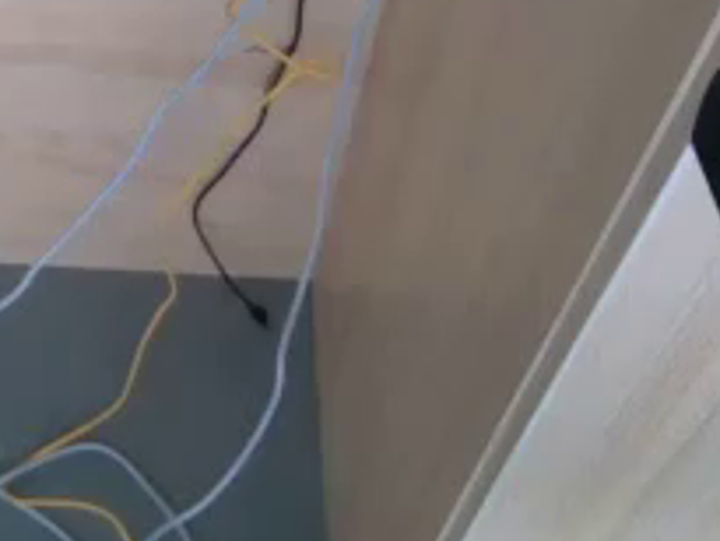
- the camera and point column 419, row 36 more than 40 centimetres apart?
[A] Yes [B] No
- [A]
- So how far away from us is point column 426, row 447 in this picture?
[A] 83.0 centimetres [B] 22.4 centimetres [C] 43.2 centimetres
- [A]
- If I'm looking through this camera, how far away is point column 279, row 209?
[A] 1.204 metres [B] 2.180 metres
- [A]
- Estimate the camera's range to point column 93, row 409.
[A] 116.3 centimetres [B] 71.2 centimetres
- [A]
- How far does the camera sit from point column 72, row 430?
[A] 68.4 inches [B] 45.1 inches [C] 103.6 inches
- [B]
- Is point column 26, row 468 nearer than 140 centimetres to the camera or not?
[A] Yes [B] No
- [A]
